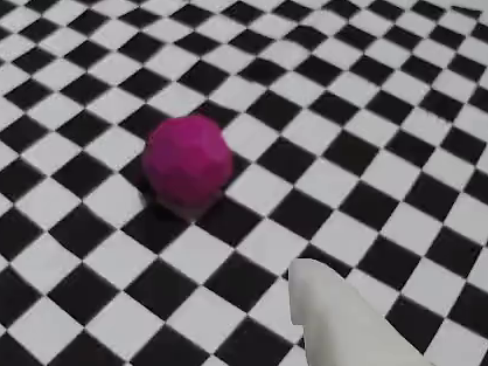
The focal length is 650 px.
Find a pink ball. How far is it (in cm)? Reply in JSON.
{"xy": [186, 156], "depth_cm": 22.9}
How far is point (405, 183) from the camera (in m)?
0.26
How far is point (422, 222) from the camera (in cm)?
24.8
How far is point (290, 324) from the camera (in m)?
0.22
